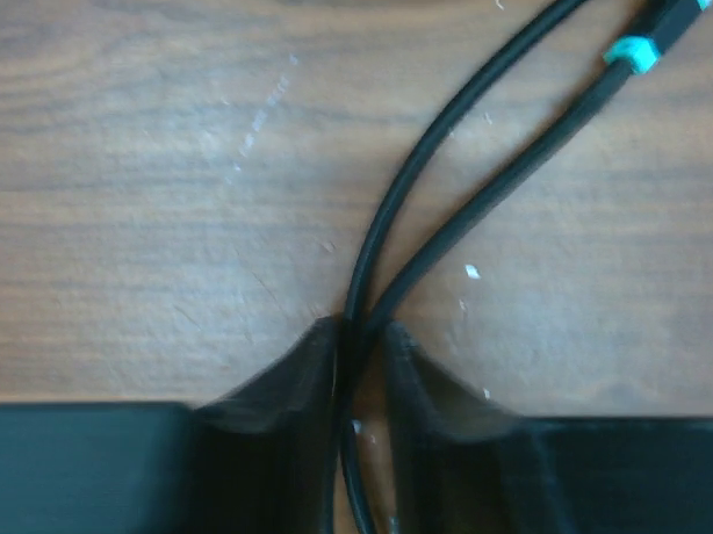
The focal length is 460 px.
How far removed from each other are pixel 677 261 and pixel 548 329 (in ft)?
0.143

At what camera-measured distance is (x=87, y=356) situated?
16.6cm

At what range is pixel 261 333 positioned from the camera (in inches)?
6.19

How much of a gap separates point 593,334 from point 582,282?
0.018m

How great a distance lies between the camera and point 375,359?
6.06 inches

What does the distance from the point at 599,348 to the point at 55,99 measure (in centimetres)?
19.6

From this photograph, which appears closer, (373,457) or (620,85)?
(620,85)

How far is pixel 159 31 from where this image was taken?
5.60 inches

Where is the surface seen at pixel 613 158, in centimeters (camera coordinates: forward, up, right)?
(13.5, 3.3, 7.7)

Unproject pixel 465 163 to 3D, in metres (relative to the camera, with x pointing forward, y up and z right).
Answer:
(0.140, 0.032, 0.033)

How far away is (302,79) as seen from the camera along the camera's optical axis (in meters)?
0.140

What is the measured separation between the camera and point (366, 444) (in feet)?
0.527

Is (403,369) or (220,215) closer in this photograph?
(403,369)

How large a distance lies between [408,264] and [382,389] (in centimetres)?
4.5

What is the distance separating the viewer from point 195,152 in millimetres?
148

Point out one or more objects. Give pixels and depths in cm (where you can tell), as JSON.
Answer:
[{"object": "plug", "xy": [675, 13], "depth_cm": 12.1}, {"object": "black cable", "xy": [439, 130]}]

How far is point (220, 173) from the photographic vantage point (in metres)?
0.149

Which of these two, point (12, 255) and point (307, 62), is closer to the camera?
point (307, 62)
